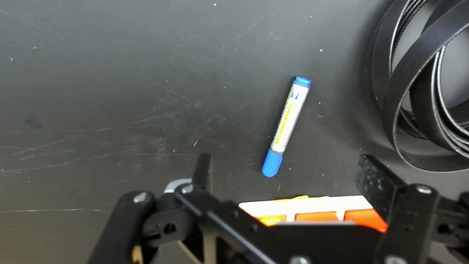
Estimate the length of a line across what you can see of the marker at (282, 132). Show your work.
Real size ≈ 13.0 cm
Edges: (266, 176), (304, 77)
Size in the image = sqrt((304 - 266)^2 + (176 - 77)^2) = 106 px
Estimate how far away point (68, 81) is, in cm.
30.1
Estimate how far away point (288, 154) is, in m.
0.34
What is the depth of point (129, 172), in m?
0.35
